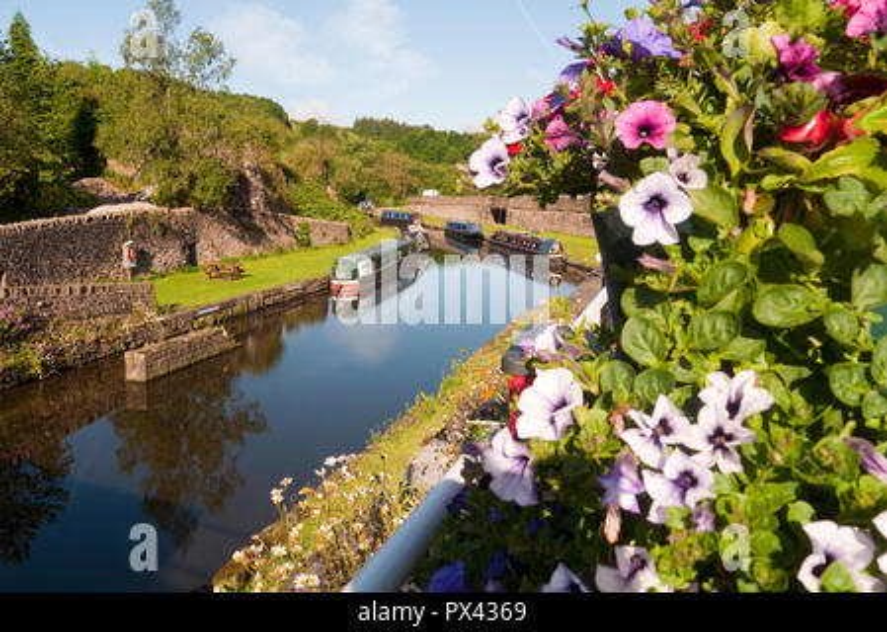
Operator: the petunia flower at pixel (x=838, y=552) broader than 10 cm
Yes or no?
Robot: no
